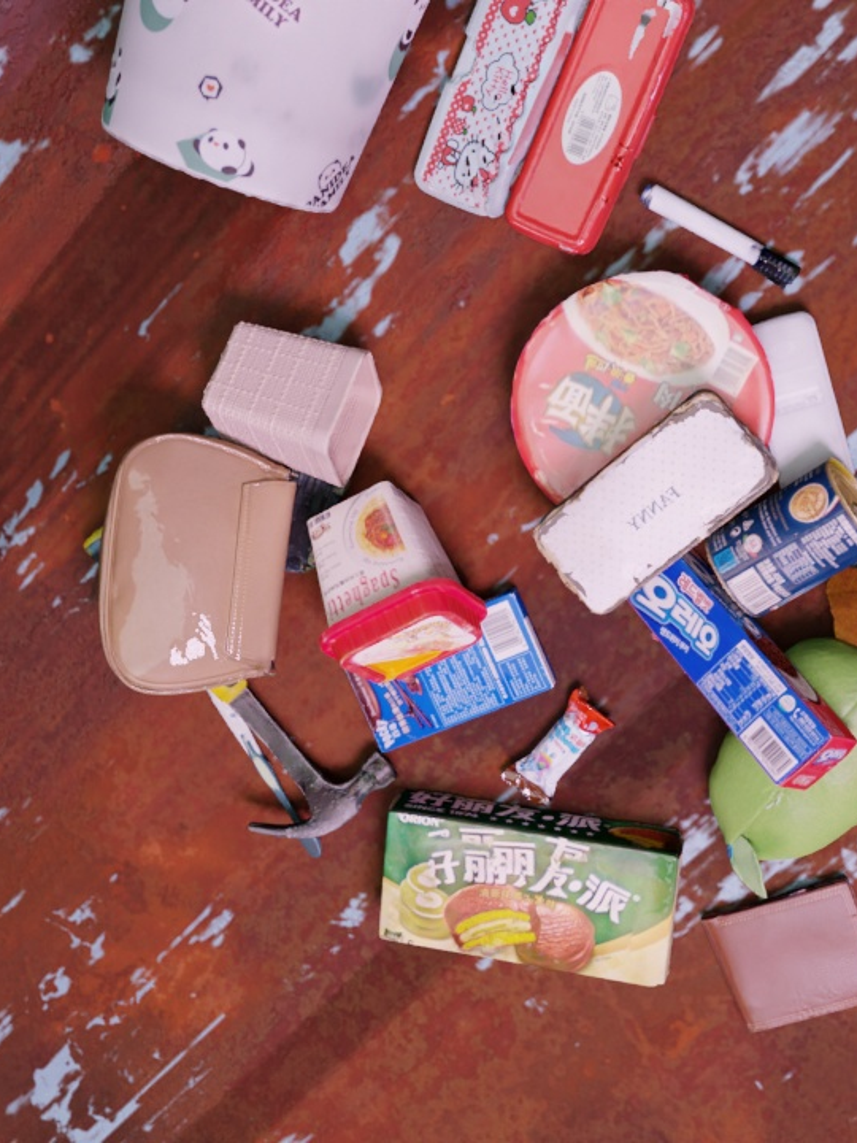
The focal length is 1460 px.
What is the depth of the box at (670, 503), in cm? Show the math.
Edges: (560, 578), (747, 428)
True size: about 17.3 cm
Size in pixels = sqrt((747 - 560)^2 + (578 - 428)^2) = 240 px
Depth = focal length * true size / size in pixels = 1460 * 17.3 / 240 = 105.2 cm
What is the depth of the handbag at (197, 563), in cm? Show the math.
Edges: (195, 434), (195, 693)
True size: about 20.4 cm
Size in pixels = 693 - 434 = 259 px
Depth = focal length * true size / size in pixels = 1460 * 20.4 / 259 = 115.0 cm
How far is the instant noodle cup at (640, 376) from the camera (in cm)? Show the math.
Edges: (510, 419), (764, 347)
True size: about 19.8 cm
Size in pixels = sqrt((764 - 510)^2 + (419 - 347)^2) = 264 px
Depth = focal length * true size / size in pixels = 1460 * 19.8 / 264 = 109.5 cm
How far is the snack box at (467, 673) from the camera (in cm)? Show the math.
Edges: (363, 713), (538, 637)
True size: about 15.5 cm
Size in pixels = sqrt((538 - 363)^2 + (713 - 637)^2) = 191 px
Depth = focal length * true size / size in pixels = 1460 * 15.5 / 191 = 118.5 cm
